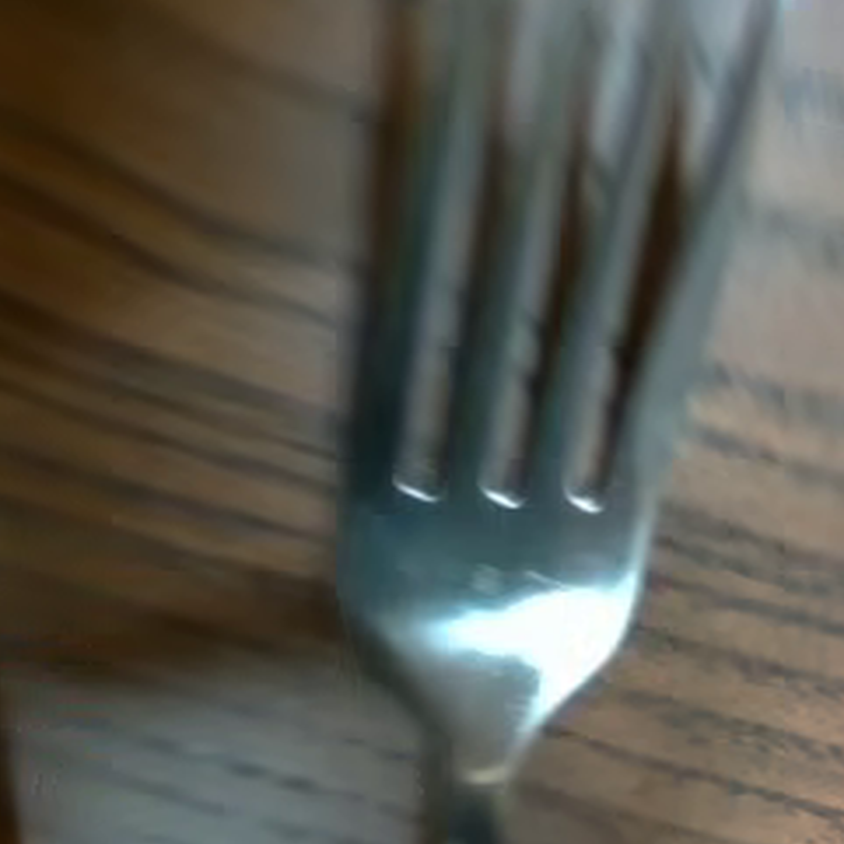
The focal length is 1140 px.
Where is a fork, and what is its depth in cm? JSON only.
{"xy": [488, 576], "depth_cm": 9.0}
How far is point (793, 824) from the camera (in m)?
0.10
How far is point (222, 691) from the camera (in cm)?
9.1
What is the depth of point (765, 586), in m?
0.09
